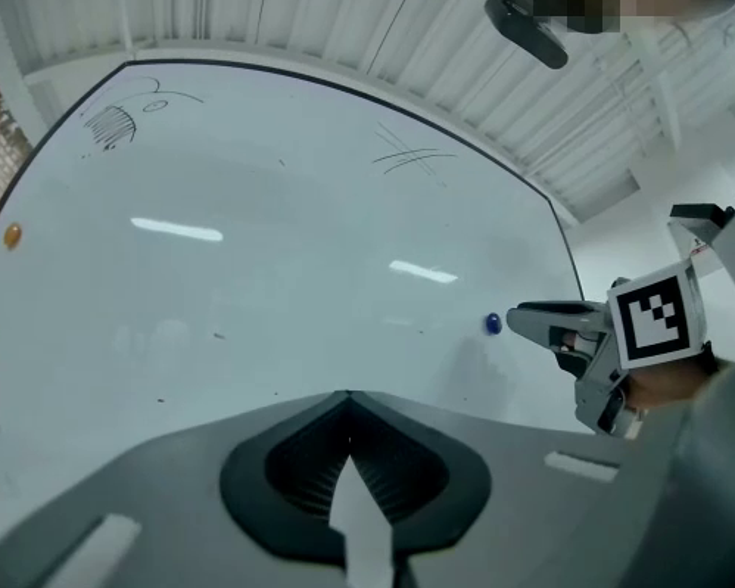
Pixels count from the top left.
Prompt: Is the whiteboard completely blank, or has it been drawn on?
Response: It has been drawn on

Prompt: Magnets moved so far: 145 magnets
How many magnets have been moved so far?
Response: 145 magnets

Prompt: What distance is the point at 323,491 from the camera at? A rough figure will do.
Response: Roughly 8 centimetres

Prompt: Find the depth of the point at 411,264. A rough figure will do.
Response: Roughly 26 centimetres

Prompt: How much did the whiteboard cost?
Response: The photo can't tell.

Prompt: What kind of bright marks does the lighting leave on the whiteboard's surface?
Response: Elongated white reflections

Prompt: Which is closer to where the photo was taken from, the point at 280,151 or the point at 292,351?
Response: The point at 292,351

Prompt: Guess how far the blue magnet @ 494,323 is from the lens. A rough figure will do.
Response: Roughly 28 centimetres

